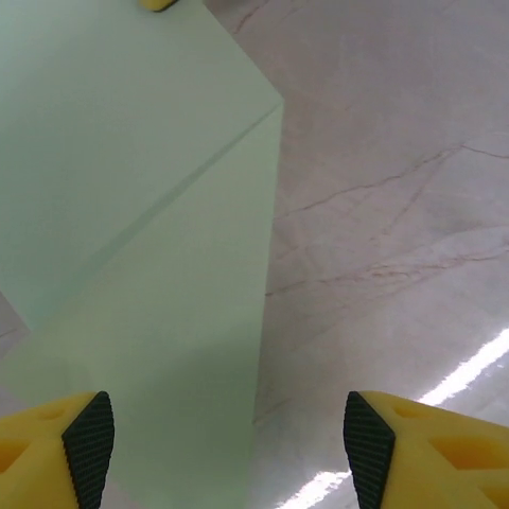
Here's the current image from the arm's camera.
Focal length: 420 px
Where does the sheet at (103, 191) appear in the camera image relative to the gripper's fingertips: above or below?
Above.

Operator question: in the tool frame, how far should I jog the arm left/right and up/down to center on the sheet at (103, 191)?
0.041 m to the left, then 0.030 m up.

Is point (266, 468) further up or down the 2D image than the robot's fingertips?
Down.

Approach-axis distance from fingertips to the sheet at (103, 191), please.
0.068 m.

